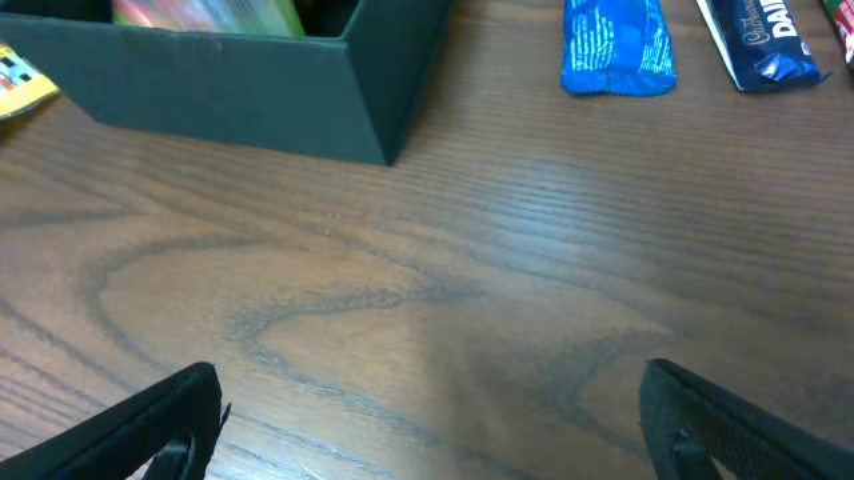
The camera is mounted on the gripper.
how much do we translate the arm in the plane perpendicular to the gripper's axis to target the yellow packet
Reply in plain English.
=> Roughly 27.3 centimeters to the left and 4.3 centimeters up.
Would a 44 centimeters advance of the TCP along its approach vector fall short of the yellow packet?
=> Nope.
